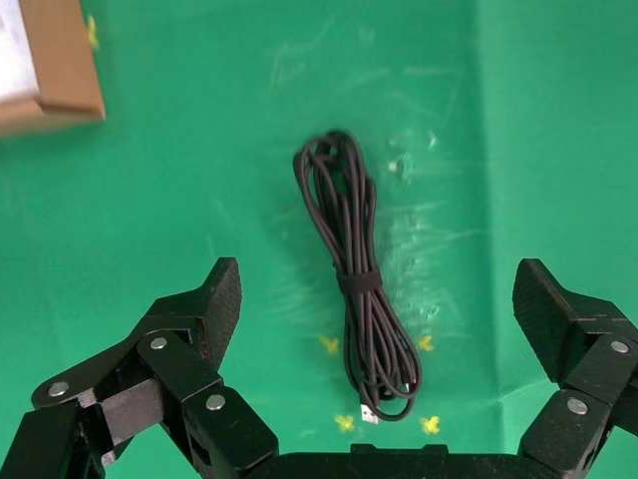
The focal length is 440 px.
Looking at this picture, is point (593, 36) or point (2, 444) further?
point (2, 444)

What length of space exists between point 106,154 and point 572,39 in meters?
0.312

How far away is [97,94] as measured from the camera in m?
0.310

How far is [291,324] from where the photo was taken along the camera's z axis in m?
0.310

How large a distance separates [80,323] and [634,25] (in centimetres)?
42.6

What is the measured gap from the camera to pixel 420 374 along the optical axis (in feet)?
0.941

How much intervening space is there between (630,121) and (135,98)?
31.5 cm

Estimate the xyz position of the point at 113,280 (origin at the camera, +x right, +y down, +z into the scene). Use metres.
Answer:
(-0.154, 0.031, 0.337)

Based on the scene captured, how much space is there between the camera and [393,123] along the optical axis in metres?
0.270

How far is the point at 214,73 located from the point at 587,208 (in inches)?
9.89

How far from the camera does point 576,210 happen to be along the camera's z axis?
0.832ft

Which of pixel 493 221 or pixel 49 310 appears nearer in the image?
pixel 493 221

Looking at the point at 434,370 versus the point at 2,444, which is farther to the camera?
the point at 2,444

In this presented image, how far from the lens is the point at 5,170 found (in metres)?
0.340

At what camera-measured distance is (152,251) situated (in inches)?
12.80

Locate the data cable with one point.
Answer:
(361, 278)

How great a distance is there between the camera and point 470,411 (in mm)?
293

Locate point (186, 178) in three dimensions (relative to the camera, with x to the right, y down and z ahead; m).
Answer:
(-0.091, -0.042, 0.309)
